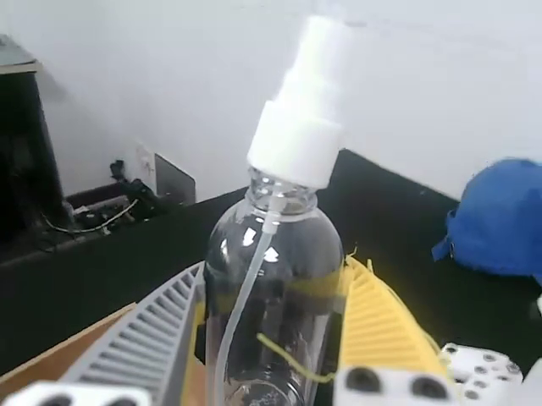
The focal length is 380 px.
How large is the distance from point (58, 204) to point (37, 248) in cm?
20.2

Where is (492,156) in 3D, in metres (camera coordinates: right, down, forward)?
(0.336, -0.061, 0.563)

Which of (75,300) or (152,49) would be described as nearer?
(75,300)

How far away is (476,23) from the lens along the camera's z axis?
524 millimetres

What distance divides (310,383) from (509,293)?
422 mm

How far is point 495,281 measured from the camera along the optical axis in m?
0.465

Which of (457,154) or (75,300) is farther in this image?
(457,154)

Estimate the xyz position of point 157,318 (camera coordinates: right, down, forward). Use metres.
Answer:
(-0.026, 0.031, 0.098)

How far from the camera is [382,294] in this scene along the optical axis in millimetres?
107

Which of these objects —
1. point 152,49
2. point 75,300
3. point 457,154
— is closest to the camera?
point 75,300

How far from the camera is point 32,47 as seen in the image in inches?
55.97

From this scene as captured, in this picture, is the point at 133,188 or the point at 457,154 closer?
the point at 457,154

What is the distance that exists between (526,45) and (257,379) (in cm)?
55.9

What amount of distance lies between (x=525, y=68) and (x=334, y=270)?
53.1 cm

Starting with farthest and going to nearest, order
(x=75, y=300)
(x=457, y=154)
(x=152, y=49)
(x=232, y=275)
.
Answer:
(x=152, y=49) → (x=457, y=154) → (x=75, y=300) → (x=232, y=275)

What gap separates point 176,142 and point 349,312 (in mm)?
1237

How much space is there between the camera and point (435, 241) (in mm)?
528

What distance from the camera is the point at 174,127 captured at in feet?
4.146

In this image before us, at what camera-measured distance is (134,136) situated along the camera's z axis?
1.516 m

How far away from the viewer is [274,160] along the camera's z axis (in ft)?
0.335

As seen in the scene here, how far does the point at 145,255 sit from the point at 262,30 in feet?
1.890

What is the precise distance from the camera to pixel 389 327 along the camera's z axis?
9.6cm

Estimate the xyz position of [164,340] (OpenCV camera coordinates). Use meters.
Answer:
(-0.023, 0.034, 0.092)
